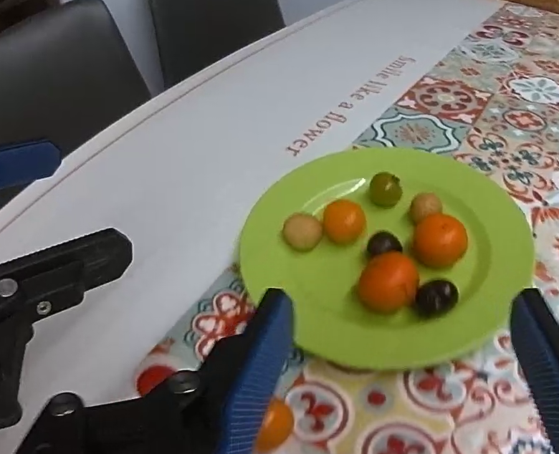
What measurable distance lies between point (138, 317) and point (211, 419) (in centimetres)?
26.3

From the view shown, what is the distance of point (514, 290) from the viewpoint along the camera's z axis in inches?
10.34

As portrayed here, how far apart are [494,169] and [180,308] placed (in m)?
0.304

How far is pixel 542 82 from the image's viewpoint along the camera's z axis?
1.618ft

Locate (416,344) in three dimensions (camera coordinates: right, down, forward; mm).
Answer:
(80, 73, 256)

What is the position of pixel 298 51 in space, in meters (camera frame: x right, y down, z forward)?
(0.020, -0.263, 0.633)

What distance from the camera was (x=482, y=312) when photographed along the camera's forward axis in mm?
260

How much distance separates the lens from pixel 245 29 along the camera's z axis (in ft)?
3.587

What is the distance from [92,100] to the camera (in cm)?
82.0

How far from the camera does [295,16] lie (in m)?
1.394

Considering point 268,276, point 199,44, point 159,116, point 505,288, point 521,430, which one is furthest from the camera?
point 199,44

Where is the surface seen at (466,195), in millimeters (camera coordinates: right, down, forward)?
(153, -24, 340)

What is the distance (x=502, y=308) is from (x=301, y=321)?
130 mm

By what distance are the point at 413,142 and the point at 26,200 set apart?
0.439m

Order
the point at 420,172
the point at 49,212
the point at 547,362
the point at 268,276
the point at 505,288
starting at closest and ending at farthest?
the point at 547,362 < the point at 505,288 < the point at 268,276 < the point at 420,172 < the point at 49,212

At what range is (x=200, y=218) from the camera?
394mm

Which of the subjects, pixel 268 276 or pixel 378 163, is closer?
pixel 268 276

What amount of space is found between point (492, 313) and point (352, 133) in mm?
259

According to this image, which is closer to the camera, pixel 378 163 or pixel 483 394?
pixel 483 394

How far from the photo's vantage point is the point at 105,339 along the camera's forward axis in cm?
31.2

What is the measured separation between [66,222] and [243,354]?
0.385 meters

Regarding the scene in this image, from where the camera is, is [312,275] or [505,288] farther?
[312,275]

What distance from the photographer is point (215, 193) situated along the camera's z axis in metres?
0.415
